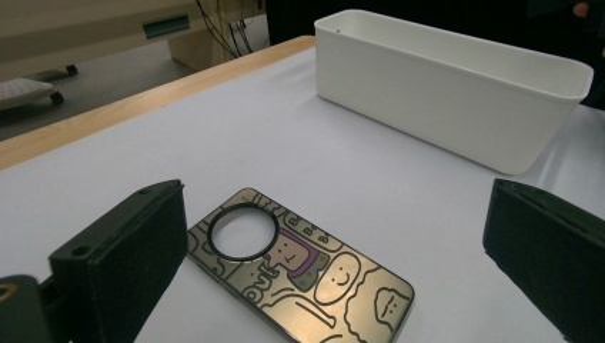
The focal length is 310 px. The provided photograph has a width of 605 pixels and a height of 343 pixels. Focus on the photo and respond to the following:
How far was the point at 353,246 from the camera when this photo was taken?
0.812 feet

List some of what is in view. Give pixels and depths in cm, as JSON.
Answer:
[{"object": "phone case", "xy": [300, 275], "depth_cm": 21.5}]

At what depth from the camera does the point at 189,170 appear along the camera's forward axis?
309 millimetres

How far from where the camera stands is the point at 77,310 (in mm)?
55

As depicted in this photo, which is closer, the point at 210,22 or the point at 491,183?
the point at 491,183

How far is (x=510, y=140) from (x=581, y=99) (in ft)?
0.19

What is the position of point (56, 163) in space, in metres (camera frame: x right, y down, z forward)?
(-0.252, -0.008, 0.314)

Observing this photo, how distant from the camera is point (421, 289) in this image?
22.1 cm

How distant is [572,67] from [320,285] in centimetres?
32.1

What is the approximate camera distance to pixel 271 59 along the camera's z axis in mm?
552

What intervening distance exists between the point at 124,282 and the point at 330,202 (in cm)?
22.9

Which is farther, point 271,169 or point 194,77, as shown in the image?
point 194,77

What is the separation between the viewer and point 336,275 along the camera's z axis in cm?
21.6

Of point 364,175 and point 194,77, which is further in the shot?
point 194,77

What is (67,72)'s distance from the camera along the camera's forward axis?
5.815 ft

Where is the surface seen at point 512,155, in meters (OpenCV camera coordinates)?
(0.201, -0.016, 0.295)

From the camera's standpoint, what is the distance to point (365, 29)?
1.365 feet

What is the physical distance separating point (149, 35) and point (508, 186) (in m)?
1.56
